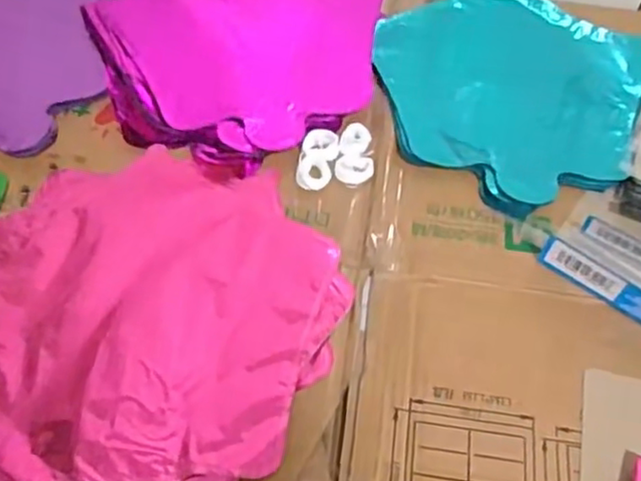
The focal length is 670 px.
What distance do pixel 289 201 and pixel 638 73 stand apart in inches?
12.37

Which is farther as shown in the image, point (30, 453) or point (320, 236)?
point (320, 236)

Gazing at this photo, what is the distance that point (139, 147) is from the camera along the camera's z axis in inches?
19.90

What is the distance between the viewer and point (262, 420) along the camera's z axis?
0.383 meters

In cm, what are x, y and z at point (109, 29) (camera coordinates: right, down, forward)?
(-18.2, -18.1, 57.6)

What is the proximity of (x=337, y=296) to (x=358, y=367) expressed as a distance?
48 mm

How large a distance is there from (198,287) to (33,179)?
0.531 ft

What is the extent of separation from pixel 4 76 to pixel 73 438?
0.310m

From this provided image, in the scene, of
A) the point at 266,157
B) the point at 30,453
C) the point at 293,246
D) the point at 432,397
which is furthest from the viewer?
the point at 266,157

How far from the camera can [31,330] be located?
0.407 m

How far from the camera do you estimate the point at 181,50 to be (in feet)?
1.883

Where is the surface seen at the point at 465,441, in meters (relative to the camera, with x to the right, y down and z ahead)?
(0.085, 0.118, 0.389)

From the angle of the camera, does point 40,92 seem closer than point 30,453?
No

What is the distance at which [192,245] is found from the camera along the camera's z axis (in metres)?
0.445

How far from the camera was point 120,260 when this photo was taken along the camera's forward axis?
435 millimetres

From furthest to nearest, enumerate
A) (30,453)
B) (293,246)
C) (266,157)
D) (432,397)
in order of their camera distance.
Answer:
1. (266,157)
2. (293,246)
3. (432,397)
4. (30,453)

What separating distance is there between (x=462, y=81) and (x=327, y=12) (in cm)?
14.3

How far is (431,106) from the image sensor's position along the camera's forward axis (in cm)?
54.1

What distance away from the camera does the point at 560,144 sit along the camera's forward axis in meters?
0.510

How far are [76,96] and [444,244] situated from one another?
313 millimetres

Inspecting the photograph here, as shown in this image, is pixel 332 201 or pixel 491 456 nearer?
pixel 491 456

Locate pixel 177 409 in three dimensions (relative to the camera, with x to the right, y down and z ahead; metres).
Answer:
(-0.083, 0.097, 0.379)

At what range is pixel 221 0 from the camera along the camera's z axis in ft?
2.064
